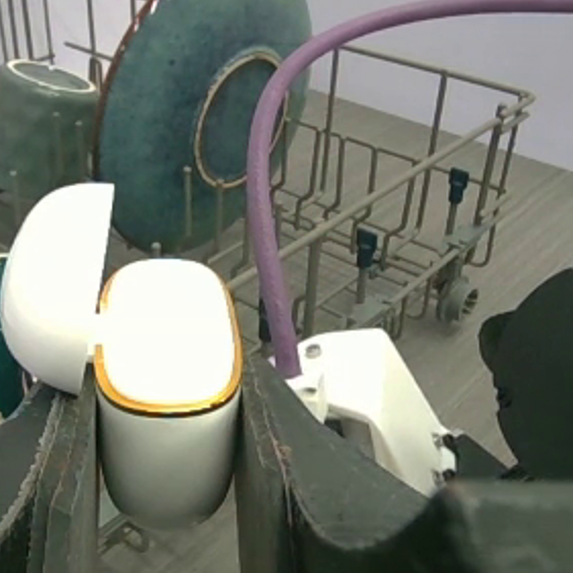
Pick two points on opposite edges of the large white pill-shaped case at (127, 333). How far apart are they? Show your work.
Real size ≈ 5.5 cm
Edges: (39, 203), (228, 481)
Apparent size = √((228 - 39)² + (481 - 203)²) = 336 px
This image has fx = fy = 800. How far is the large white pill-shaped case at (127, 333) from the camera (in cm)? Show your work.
Depth = focal length × real size / apparent size = 800 × 5.5 / 336 = 13.1 cm
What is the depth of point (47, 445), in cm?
9.8
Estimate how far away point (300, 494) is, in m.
0.08
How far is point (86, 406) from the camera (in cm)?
11.4
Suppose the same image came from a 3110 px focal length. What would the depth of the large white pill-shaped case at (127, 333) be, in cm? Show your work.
Depth = focal length × real size / apparent size = 3110 × 5.5 / 336 = 50.9 cm
